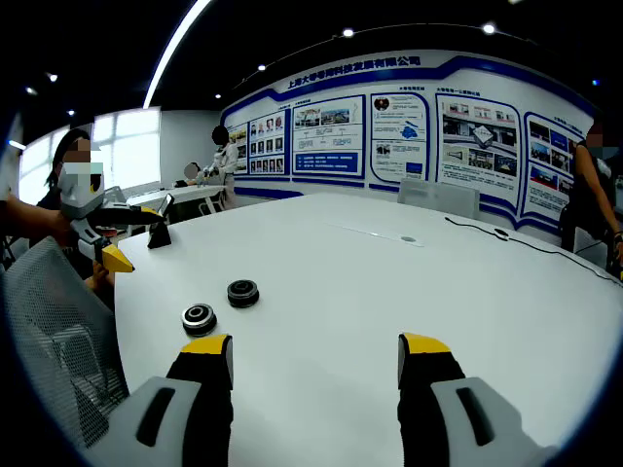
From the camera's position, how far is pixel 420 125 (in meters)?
1.693

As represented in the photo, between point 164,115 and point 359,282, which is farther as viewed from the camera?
point 164,115

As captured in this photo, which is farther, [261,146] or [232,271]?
[261,146]

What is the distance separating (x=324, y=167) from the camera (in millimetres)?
2592

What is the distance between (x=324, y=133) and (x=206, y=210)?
173.9cm

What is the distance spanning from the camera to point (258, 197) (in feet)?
11.766

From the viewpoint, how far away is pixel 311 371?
6.33 inches

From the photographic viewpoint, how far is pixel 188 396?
0.047 metres

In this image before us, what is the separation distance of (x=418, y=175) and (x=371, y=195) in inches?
24.16

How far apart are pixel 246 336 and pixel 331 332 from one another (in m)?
0.093

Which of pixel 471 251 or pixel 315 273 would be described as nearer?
pixel 315 273

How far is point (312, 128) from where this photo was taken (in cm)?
250.8

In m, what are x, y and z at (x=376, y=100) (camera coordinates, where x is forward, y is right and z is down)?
(1.877, 0.695, -1.606)

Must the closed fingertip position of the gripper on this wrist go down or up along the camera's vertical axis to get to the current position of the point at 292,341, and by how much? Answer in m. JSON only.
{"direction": "down", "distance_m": 0.043}

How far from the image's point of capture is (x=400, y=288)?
11.44 inches

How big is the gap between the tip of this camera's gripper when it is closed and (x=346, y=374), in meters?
0.071

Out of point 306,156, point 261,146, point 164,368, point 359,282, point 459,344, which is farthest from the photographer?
point 261,146

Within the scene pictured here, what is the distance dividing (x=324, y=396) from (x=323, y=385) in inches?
0.45

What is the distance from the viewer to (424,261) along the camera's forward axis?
14.90 inches

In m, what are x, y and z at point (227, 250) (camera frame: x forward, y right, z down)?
(0.418, -0.191, 0.020)

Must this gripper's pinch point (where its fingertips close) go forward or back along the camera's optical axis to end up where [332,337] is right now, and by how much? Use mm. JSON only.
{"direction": "forward", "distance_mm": 79}

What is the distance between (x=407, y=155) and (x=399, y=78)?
3.087 ft

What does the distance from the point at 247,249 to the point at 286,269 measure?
129mm

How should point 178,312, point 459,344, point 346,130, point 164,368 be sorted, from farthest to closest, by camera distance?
point 346,130
point 178,312
point 459,344
point 164,368

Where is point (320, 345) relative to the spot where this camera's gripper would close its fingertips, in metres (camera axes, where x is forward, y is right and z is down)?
(0.066, 0.002, 0.045)

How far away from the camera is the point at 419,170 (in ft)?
6.172

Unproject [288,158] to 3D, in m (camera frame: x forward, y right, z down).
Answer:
(2.914, -0.403, -1.255)
